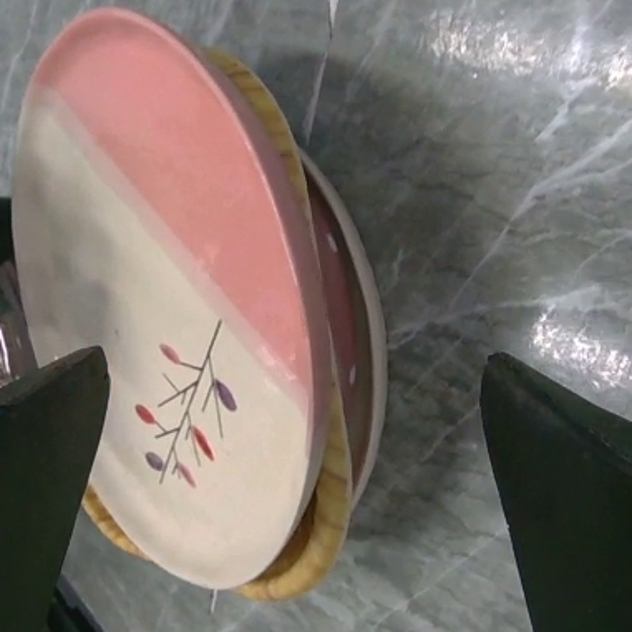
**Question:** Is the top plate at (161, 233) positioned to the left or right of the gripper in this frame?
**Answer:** left

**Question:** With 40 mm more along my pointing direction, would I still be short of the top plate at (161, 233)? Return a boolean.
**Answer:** true

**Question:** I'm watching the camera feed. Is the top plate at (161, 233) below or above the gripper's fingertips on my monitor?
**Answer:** above

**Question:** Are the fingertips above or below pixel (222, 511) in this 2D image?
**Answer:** above

